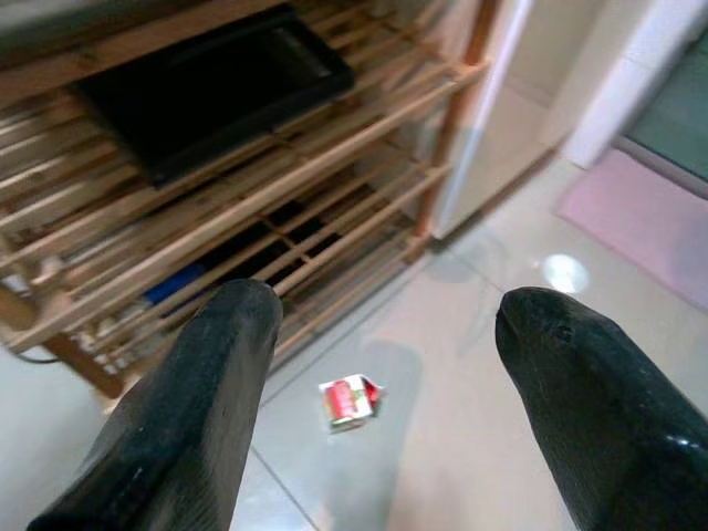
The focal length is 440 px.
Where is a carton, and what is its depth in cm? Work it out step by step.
Position in the image: (347, 402)
Endpoints: (326, 408), (382, 392)
Apparent size = sqrt((382 - 326)^2 + (408 - 392)^2) = 58 px
Actual size ≈ 9.6 cm
Depth = focal length * actual size / apparent size = 440 * 9.6 / 58 = 72.8 cm
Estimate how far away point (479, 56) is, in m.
0.576
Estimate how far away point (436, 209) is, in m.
0.813
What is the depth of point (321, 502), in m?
0.706
